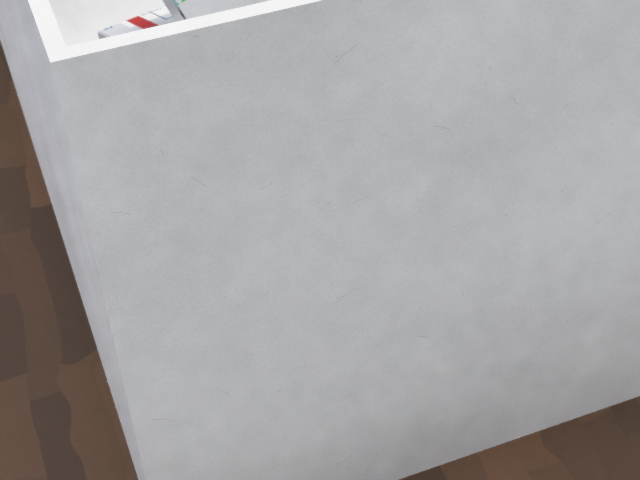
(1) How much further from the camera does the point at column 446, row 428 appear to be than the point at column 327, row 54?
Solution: My estimate is 14.0 cm.
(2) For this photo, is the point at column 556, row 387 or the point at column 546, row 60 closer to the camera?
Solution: I'd say the point at column 546, row 60.
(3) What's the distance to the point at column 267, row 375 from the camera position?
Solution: Estimated at 34.8 cm.
